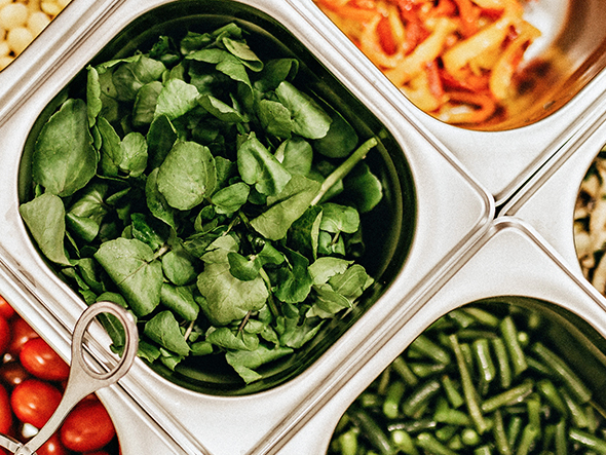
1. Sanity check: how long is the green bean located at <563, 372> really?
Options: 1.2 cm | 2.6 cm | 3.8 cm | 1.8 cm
3.8 cm
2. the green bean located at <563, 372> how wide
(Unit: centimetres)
0.8 cm
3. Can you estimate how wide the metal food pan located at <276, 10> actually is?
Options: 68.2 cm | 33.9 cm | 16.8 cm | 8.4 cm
16.8 cm
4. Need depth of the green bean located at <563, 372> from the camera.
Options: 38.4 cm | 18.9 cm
38.4 cm
